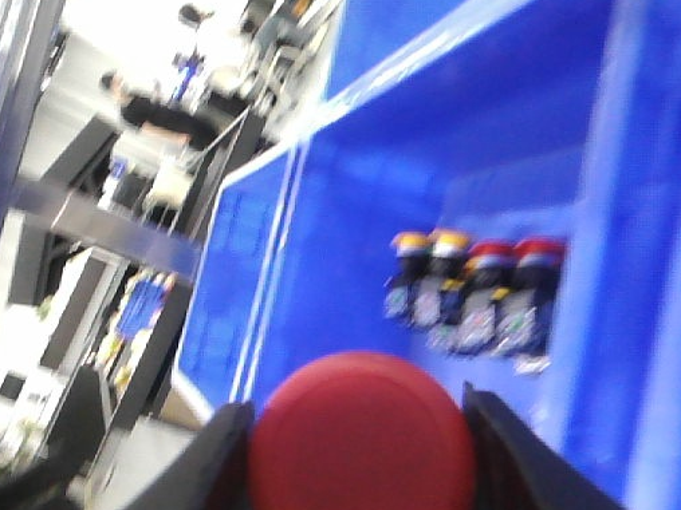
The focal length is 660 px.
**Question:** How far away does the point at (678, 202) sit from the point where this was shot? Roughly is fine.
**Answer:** ~10 inches

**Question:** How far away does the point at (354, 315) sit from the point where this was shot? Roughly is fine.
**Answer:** ~26 inches

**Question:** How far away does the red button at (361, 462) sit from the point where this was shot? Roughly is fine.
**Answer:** ~4 inches

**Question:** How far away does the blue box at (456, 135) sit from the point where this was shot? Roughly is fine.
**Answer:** ~22 inches

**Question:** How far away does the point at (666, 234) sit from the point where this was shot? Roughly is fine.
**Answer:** ~10 inches

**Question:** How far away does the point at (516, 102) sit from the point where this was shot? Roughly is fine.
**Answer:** ~18 inches

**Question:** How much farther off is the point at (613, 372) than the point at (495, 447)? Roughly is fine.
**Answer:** ~6 inches

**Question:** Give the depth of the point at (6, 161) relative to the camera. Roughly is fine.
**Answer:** ~37 inches

